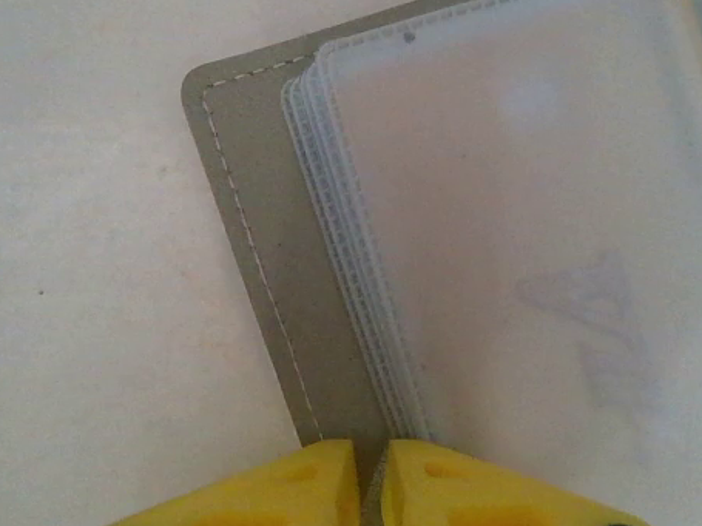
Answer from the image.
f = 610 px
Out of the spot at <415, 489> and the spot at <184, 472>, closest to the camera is the spot at <415, 489>.
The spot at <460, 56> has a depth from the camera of 3 inches.
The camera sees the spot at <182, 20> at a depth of 4 inches.
